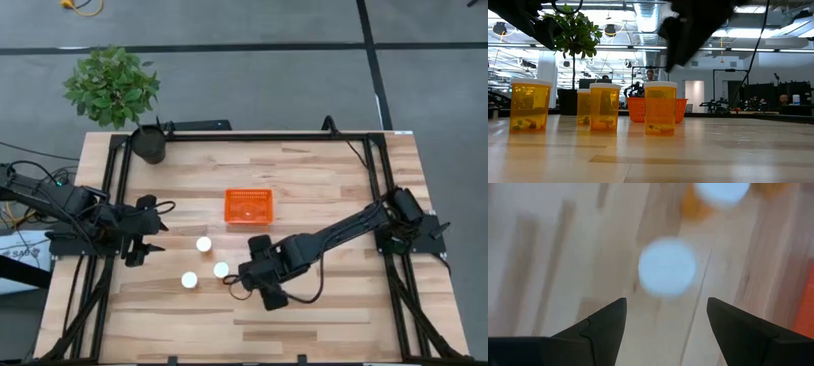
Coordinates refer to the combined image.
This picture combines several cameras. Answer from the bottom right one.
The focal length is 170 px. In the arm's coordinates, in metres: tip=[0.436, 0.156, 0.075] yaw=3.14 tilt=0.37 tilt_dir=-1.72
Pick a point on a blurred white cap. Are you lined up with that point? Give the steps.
Blurred white cap: pixel (667, 266)
Going straight down, the gripper lands at: (664, 300)
Gap right in the picture ≈ 0.003 m
Gap up in the picture ≈ 0.025 m
Picture right, in the arm's axes = (cos(yaw), sin(yaw)) = (cos(3.14), sin(3.14)) = (-1.000, 0.002)
Picture up, in the arm's axes = (-sin(yaw), cos(yaw)) = (-0.002, -1.000)
Move = gap right · picture right + gap up · picture up = 0.003 · (-1.000, 0.002) + 0.025 · (-0.002, -1.000) = (-0.003, -0.025) m
Goal = tip + move = (0.436, 0.156) + (-0.003, -0.025) = (0.433, 0.131) m
Distance to move = √((-0.003)² + (-0.025)²) = 0.025 m
Lined up (within 0.02 m)? 0.025 ≥ 0.02, so no
